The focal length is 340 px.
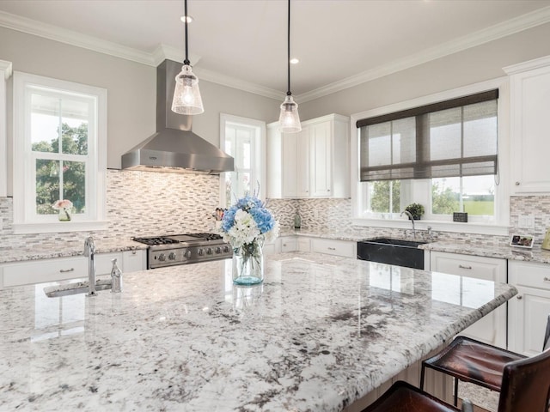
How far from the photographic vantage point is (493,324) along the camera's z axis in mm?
2688

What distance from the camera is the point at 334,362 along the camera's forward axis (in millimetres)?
848

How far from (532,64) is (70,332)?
343 cm

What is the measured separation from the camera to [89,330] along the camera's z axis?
1.06 m

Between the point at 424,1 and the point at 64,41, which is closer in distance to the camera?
the point at 424,1

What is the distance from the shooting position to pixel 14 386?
73 cm

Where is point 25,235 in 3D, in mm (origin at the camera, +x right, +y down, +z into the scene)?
(-2218, 263, 2990)

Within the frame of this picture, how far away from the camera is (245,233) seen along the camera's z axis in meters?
1.46

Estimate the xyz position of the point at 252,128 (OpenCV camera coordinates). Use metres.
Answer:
(-0.32, -1.09, 4.70)

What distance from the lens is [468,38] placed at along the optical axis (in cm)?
319

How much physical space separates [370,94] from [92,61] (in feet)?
10.1

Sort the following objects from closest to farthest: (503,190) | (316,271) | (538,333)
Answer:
(316,271) < (538,333) < (503,190)

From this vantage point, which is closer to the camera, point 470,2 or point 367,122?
point 470,2

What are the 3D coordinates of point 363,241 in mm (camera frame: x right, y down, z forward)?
(945, 383, 3609)

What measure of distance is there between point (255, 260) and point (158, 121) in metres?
2.62

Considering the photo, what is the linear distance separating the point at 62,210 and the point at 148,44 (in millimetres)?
1839

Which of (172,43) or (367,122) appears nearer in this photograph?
(172,43)

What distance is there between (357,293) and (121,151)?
2962 mm

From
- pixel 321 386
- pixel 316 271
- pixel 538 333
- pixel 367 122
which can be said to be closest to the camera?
pixel 321 386

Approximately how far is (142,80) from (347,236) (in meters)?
2.84

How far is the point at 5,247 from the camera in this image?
9.50 feet

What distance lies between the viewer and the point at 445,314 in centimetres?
120

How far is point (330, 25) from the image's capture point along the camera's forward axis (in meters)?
3.01
